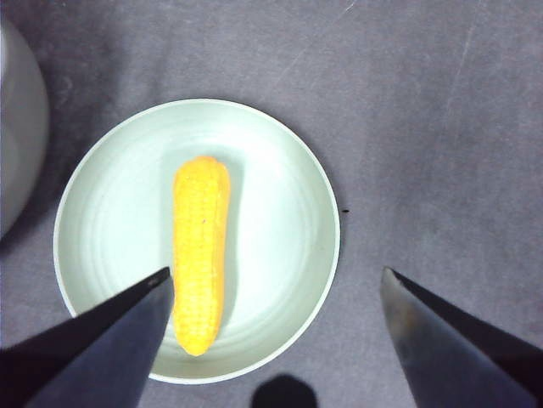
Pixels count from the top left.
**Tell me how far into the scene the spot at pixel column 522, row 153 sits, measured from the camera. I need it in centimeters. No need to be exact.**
32

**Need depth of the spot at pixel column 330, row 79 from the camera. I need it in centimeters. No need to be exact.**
33

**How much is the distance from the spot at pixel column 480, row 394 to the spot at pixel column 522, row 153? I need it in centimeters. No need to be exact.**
30

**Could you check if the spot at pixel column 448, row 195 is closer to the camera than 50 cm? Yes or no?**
yes

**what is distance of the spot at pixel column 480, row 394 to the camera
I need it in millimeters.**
81

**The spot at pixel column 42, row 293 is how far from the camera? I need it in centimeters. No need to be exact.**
28

